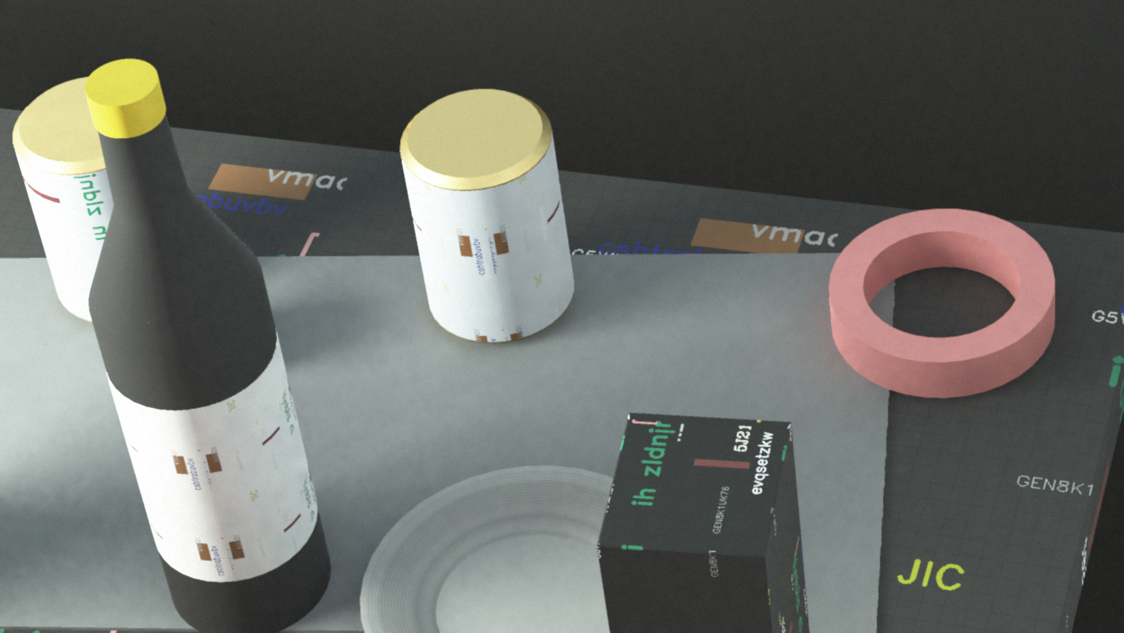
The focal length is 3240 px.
Prompt: The can at [488, 215] to the bottle at [199, 381], how far?
(a) 22 centimeters (b) 6 centimeters (c) 3 centimeters (d) 12 centimeters
Response: a

Prompt: Does the gap between the lens and the bottle at [199, 381] exceed 100 centimeters?
(a) No (b) Yes
Response: b

Prompt: Judging from the image, how far is point [1023, 213] from point [66, 484]?
(a) 119 centimeters (b) 40 centimeters (c) 23 centimeters (d) 69 centimeters
Response: d

